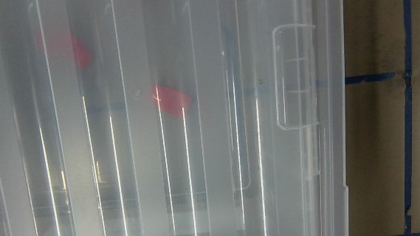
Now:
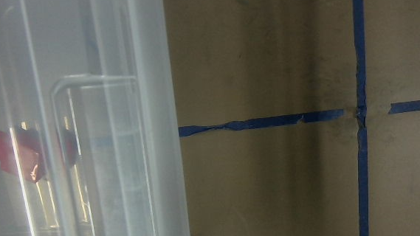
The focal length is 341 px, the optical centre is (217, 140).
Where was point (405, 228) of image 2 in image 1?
out of view
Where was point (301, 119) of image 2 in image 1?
[364, 79]
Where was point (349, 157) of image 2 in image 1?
[398, 108]
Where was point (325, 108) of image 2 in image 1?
[382, 71]
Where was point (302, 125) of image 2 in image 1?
[365, 83]
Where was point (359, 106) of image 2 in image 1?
[407, 70]
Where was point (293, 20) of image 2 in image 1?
[361, 7]
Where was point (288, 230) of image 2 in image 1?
[352, 163]
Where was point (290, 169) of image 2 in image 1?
[355, 116]
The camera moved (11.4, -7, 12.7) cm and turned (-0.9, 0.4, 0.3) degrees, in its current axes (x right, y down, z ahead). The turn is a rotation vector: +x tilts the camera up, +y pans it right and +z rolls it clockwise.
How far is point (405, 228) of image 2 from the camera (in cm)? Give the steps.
In image 1: out of view, so can't triangulate
Depth ~ 36.1 cm
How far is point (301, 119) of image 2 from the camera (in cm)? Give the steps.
In image 1: (364, 79)
Lens distortion: small
With the camera's turn undone = (364, 79) rotated by (0.9, -0.4, -0.3) degrees = (361, 73)
Shift in x = 361 - 301 = 60 px
Pixels from centre = 361 - 217 = 144 px
Depth = (focal length * move right - pixels from centre * move ahead) / shift = (341 * 11.4 - 144 * 12.7) / 60 = (3887.4 - 1828.8) / 60 = 2058.6 / 60 = 34.3 cm
